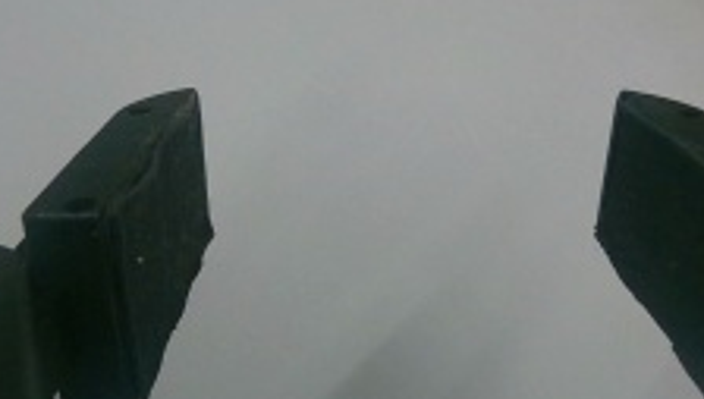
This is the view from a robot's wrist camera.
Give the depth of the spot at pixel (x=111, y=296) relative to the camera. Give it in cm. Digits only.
7.6
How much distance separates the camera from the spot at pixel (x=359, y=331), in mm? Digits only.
148
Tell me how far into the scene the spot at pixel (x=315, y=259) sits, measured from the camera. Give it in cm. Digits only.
15.8
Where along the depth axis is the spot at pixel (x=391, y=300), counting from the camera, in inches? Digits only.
6.0
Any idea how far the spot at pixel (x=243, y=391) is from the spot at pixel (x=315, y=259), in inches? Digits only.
1.3
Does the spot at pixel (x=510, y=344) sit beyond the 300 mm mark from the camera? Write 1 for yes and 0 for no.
0
